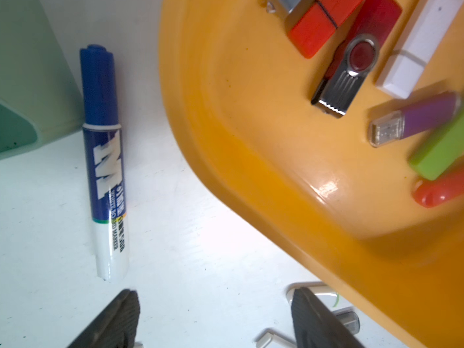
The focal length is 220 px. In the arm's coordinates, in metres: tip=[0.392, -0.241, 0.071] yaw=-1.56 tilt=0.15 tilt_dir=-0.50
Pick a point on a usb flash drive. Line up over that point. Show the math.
Usb flash drive: pixel (427, 114)
Where the gripper would land: (212, 222)
Error right in the picture ≈ 0.121 m
Error up in the picture ≈ 0.068 m
Picture right, in the arm's axes = (cos(yaw), sin(yaw)) = (cos(-1.56), sin(-1.56)) = (0.011, -1.000)
Picture up, in the arm's axes = (-sin(yaw), cos(yaw)) = (1.000, 0.011)
Move = error right * picture right + error up * picture up = 0.121 * (0.011, -1.000) + 0.068 * (1.000, 0.011) = (0.069, -0.120) m
New position = tip + move = (0.392, -0.241) + (0.069, -0.120) = (0.461, -0.361) m
Distance to move = sqrt(0.069^2 + (-0.120)^2) = 0.138 m
Lined up already (within 0.02 m)? 0.138 >= 0.02, so no
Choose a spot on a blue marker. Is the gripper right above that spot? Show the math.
Blue marker: pixel (101, 128)
Where the gripper would land: (212, 222)
Error right in the picture ≈ -0.055 m
Error up in the picture ≈ 0.064 m
Picture right, in the arm's axes = (cos(yaw), sin(yaw)) = (cos(-1.56), sin(-1.56)) = (0.011, -1.000)
Picture up, in the arm's axes = (-sin(yaw), cos(yaw)) = (1.000, 0.011)
Move = error right * picture right + error up * picture up = -0.055 * (0.011, -1.000) + 0.064 * (1.000, 0.011) = (0.063, 0.056) m
New position = tip + move = (0.392, -0.241) + (0.063, 0.056) = (0.455, -0.185) m
Distance to move = sqrt(0.063^2 + 0.056^2) = 0.084 m
Lined up (within 0.02 m)? 0.084 >= 0.02, so no
